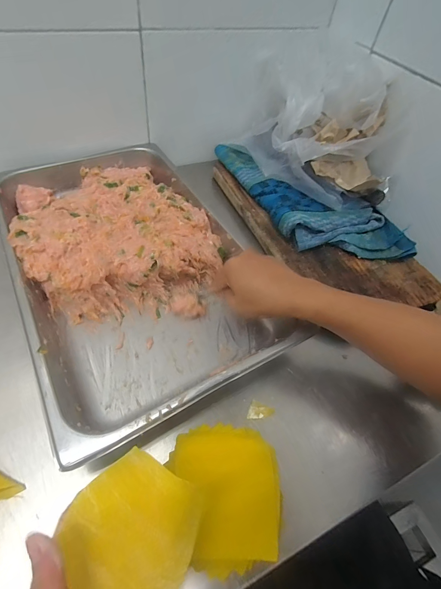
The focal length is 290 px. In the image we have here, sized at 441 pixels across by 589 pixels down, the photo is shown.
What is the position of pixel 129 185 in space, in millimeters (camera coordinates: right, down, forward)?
(-162, -193, 519)

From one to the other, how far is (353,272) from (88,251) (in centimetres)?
40.7

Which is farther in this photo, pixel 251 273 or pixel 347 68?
pixel 347 68

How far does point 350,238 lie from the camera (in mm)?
498

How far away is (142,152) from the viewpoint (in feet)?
2.008

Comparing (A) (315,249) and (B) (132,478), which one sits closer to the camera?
(B) (132,478)

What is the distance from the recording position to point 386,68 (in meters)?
0.513

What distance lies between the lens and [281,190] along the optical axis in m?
0.557

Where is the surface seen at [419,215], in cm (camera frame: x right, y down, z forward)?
(39.9, -15.9, 61.0)

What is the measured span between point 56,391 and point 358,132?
570 mm

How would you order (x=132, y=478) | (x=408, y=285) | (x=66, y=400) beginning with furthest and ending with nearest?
(x=408, y=285), (x=66, y=400), (x=132, y=478)

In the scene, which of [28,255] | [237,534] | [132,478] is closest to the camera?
[132,478]

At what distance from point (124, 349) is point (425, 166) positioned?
60.3 cm

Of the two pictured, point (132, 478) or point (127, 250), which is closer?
point (132, 478)

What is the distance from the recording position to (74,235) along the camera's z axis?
1.379ft

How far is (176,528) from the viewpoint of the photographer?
20.2 centimetres

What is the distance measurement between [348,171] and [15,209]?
612 millimetres

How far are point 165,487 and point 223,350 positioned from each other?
0.695 ft

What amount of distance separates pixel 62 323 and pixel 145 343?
11.9cm

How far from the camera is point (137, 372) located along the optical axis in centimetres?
37.8

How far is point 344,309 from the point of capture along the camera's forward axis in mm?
310

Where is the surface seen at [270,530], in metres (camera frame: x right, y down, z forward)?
(0.047, 0.223, 0.278)

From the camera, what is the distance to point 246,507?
0.935 ft
